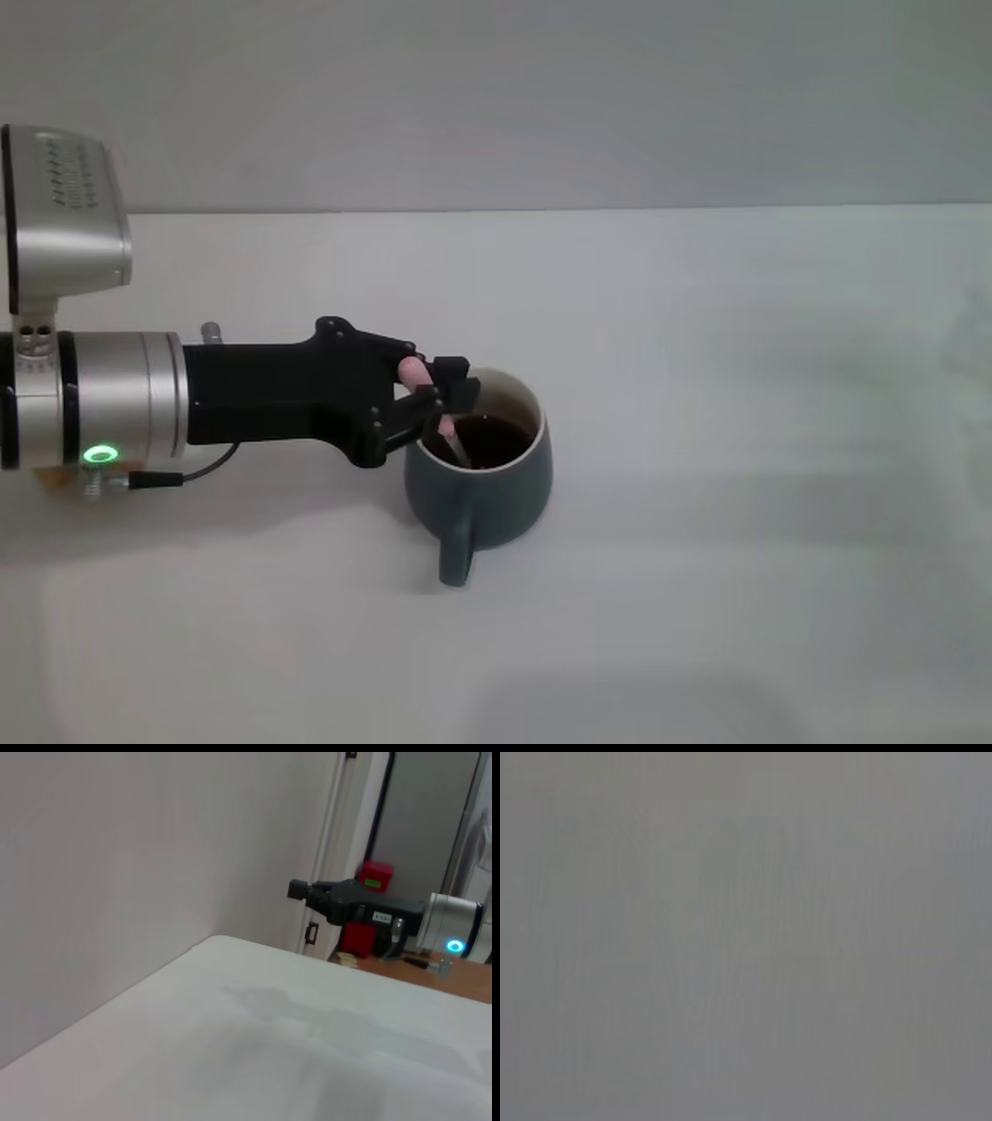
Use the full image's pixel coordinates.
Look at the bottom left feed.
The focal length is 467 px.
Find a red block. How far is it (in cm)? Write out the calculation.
Location: (376, 876)
Opposite edges: (361, 869), (389, 881)
Span in pixels = √((389 - 361)² + (881 - 869)²) = 30 px
True span ≈ 17.8 cm
Depth = focal length × true span / span in pixels = 467 × 17.8 / 30 = 277.1 cm
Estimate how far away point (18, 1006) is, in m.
0.413
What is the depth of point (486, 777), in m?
2.699
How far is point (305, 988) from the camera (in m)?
0.660
